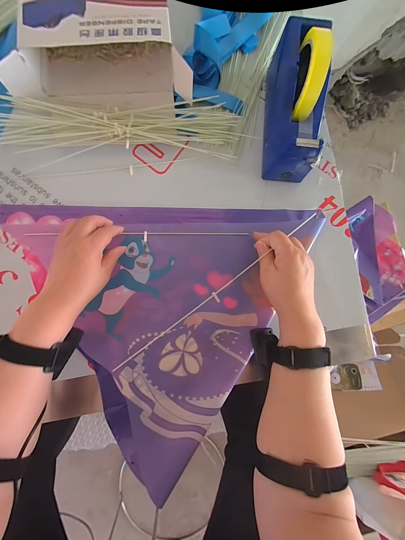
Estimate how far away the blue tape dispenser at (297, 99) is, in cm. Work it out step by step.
Edges: (305, 17), (288, 182)
Real span ≈ 25.3 cm
Span in the image = √((305 − 288)² + (182 − 17)²) = 166 px
Focal length ≈ 240 px
Depth = focal length × real span / span in the image = 240 × 25.3 / 166 = 36.6 cm
